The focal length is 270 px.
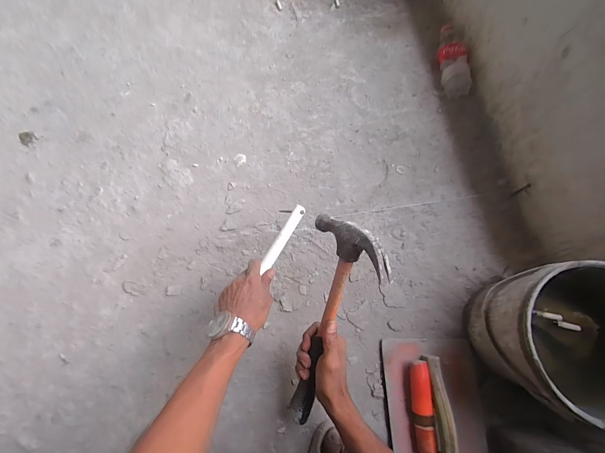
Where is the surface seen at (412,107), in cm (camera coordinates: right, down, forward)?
(26.6, -28.9, 66.0)

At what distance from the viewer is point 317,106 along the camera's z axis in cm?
66.7

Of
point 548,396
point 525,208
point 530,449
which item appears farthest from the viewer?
point 525,208

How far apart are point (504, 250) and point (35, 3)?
1313 millimetres

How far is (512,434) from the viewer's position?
1.424ft

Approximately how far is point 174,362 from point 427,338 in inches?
18.27

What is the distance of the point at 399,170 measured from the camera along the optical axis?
0.631 m

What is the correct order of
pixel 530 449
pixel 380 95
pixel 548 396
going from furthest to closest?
pixel 380 95 > pixel 530 449 > pixel 548 396

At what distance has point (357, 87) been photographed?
2.240 feet

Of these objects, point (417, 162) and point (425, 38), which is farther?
point (425, 38)

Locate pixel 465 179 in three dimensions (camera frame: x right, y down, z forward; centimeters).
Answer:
(36.9, -10.7, 61.8)

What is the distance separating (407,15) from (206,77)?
0.584 metres

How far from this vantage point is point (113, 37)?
2.324ft

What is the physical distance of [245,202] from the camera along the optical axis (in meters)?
0.588

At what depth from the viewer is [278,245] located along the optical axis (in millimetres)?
474

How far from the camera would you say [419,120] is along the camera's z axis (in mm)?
652

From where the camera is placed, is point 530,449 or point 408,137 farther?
point 408,137

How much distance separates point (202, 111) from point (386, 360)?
2.196 ft

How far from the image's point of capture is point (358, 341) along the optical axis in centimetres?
51.2

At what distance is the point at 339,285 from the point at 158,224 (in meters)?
0.411

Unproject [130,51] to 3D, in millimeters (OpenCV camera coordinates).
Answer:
(-440, -449, 697)

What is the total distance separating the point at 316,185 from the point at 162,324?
16.34 inches

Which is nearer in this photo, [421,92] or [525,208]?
[525,208]
